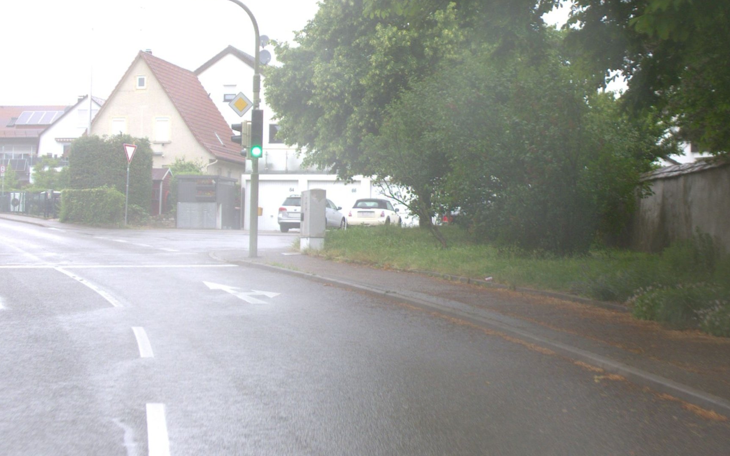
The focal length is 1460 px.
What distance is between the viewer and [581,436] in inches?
357

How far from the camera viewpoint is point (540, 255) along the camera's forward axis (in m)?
24.5

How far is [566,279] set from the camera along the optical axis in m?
21.1

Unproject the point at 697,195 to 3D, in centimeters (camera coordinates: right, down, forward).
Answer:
(584, -57, 2559)

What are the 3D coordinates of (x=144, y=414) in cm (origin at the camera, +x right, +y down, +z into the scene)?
(-151, 127, 998)

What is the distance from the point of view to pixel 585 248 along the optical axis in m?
26.4

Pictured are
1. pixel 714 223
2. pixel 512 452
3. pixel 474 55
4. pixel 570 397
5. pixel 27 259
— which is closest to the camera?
pixel 512 452

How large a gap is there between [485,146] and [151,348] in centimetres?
1423

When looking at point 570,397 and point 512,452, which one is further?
point 570,397

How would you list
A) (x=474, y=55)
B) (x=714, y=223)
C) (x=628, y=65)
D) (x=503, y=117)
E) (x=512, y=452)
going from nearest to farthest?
(x=512, y=452) → (x=628, y=65) → (x=714, y=223) → (x=503, y=117) → (x=474, y=55)

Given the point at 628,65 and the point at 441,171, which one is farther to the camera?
the point at 441,171

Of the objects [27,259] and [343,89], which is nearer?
[27,259]

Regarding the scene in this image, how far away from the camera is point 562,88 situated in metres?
26.6

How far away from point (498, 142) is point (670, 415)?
17.7 m

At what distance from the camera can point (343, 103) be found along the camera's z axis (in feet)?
117

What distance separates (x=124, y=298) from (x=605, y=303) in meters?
6.33

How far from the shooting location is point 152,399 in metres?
10.8

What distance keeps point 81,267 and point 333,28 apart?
12317 mm

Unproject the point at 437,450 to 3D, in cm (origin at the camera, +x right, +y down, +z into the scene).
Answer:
(43, 132, 871)

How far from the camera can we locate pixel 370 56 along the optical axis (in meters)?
36.2

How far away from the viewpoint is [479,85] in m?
26.7

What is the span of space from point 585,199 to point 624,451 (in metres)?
17.7

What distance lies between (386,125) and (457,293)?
1581 centimetres
